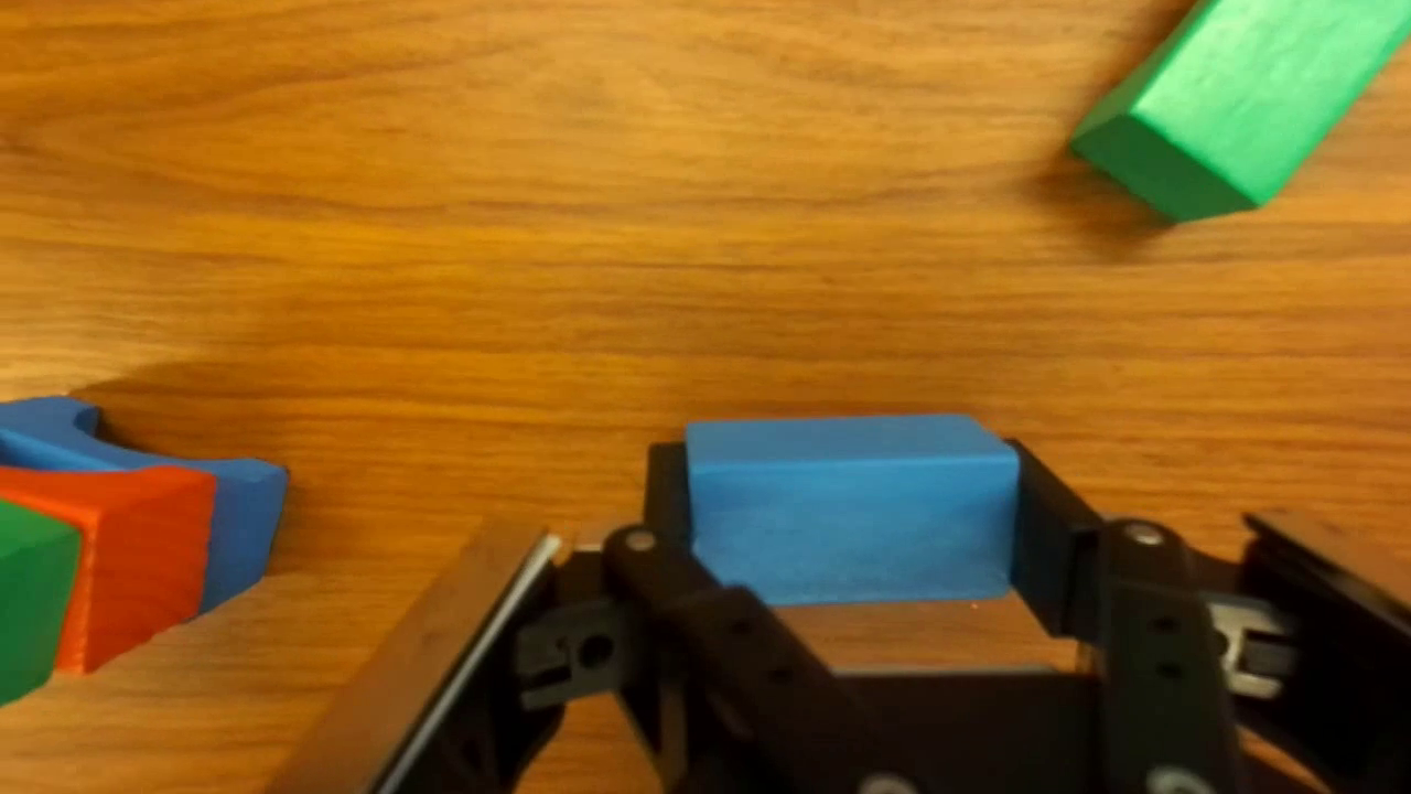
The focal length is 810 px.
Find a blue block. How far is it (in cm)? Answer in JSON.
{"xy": [850, 508], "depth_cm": 14.8}
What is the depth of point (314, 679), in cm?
21.2
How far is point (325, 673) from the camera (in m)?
0.212
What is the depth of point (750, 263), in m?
0.186
